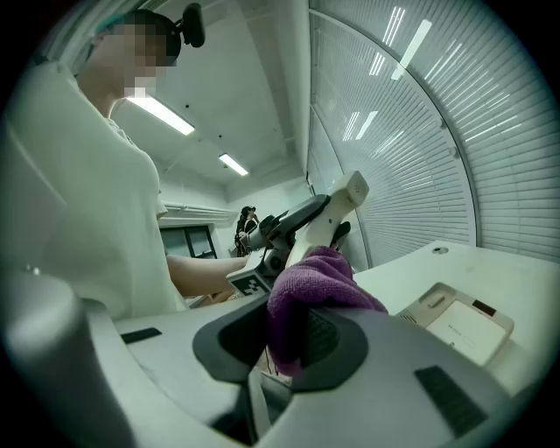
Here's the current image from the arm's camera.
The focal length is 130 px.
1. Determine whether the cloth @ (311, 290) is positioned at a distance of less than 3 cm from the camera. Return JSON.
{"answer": false}
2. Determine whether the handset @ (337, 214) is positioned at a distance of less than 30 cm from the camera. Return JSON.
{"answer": true}
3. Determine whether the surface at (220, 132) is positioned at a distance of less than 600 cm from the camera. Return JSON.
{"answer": true}
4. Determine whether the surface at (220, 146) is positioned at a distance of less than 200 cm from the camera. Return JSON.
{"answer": false}
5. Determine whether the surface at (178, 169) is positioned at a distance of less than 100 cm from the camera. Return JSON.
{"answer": false}
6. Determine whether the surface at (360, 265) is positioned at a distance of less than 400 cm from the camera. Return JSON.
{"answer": true}
